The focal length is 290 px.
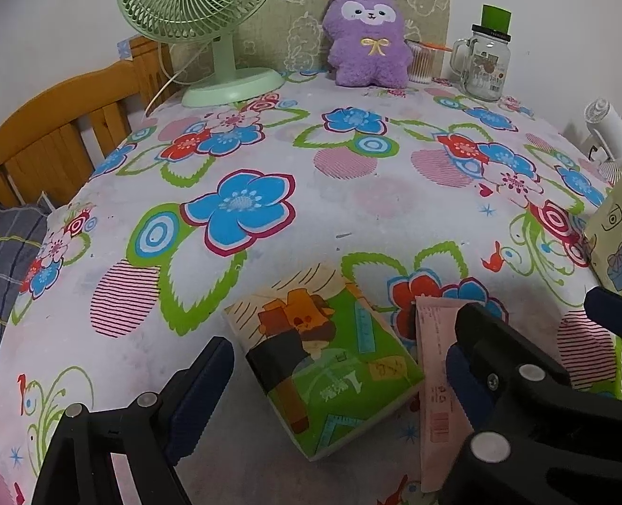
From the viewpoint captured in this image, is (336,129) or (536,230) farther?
(336,129)

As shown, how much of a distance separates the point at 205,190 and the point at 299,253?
0.106 meters

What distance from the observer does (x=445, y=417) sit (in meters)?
0.096

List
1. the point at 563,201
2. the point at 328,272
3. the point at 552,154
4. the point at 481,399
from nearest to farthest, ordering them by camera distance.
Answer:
the point at 481,399 → the point at 328,272 → the point at 563,201 → the point at 552,154

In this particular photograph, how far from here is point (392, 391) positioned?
9.3cm

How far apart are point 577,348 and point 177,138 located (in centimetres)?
41.8

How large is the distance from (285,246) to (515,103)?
57.7cm

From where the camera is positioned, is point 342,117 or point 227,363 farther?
point 342,117

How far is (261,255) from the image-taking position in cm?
17.1

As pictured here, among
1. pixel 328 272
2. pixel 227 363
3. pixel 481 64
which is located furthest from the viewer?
pixel 481 64

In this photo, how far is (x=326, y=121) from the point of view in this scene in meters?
0.303

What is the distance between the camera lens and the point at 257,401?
11.4cm

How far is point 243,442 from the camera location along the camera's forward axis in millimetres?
101

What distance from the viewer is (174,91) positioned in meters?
0.484

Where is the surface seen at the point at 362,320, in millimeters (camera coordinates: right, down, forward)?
(22, 29, 118)

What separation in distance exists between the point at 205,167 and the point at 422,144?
210 mm

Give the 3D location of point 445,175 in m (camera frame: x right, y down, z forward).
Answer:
(0.113, -0.067, 0.223)

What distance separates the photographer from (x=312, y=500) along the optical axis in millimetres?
84

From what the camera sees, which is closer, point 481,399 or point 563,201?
point 481,399

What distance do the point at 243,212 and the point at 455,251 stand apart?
0.144 m

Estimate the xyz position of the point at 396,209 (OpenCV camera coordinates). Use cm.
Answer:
(5.9, -3.0, 19.3)

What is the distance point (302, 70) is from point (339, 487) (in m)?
0.618

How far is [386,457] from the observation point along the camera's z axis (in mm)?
94
